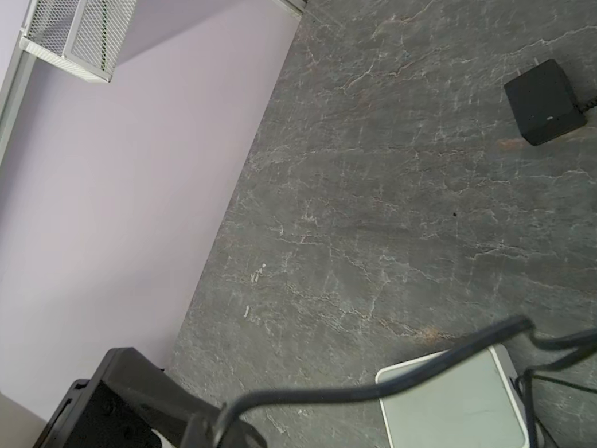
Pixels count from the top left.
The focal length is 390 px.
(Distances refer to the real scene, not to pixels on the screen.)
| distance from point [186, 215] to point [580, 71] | 55.3 cm. |
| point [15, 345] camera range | 57.2 cm. |
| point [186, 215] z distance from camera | 69.7 cm. |
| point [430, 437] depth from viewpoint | 33.9 cm. |
